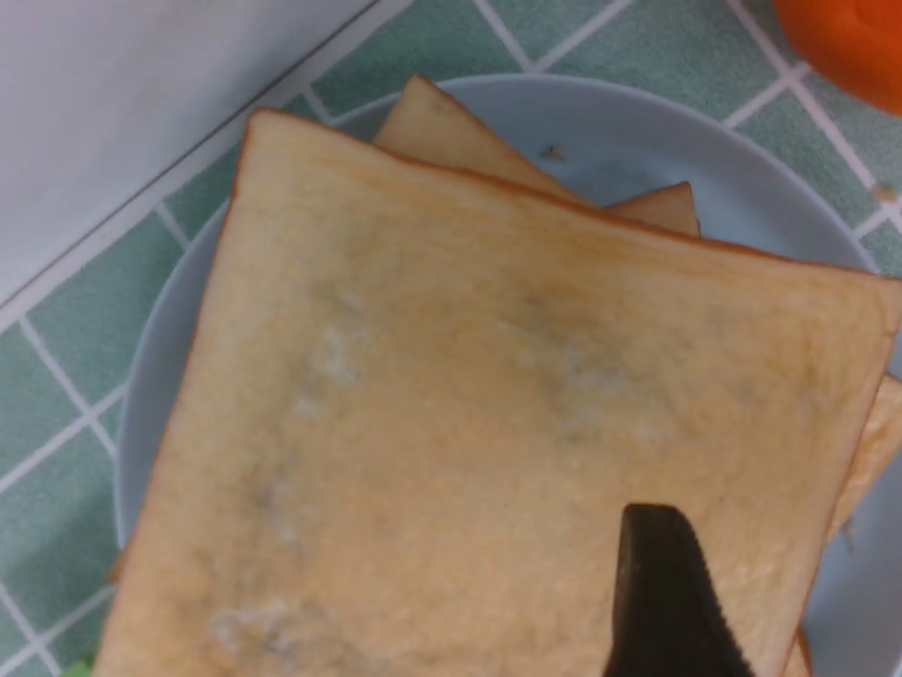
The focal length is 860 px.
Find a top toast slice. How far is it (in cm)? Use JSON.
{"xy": [482, 383], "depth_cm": 16.6}
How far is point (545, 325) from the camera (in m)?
0.167
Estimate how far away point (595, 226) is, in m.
0.169
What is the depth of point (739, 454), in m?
0.165
